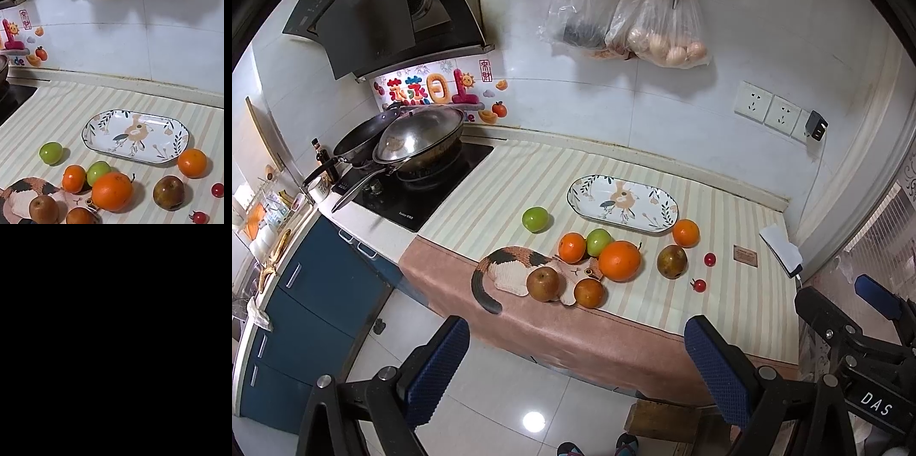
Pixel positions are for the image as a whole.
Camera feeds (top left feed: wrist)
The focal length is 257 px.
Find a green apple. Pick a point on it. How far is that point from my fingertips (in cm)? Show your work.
Where the fingertips would meet: pixel (149, 218), depth ≈ 12.9 cm
Green apple: pixel (99, 172), depth ≈ 54.8 cm
Forward = object depth - fingertip depth = 54.8 - 12.9 = 41.9 cm
Right of the fingertips ≈ -10.4 cm
Down from the fingertips ≈ 1.6 cm
Distance = √(forward² + right² + down²) = √(41.9² + (-10.4)² + 1.6²) = 43.2 cm
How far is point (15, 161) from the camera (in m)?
0.659
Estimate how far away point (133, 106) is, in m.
0.777
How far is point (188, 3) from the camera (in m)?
0.557
